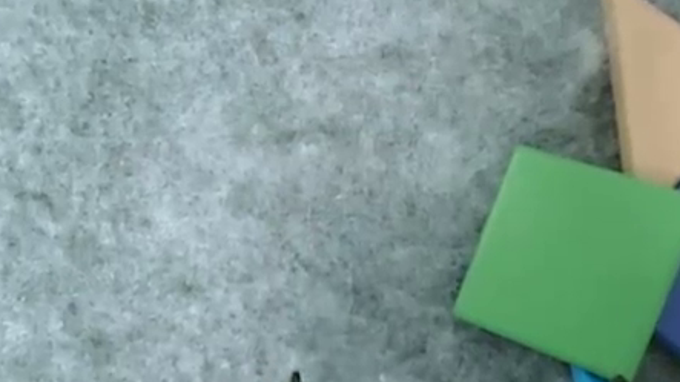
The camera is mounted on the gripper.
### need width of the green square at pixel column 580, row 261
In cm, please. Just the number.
3.4

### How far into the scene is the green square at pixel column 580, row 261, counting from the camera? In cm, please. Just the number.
12.6

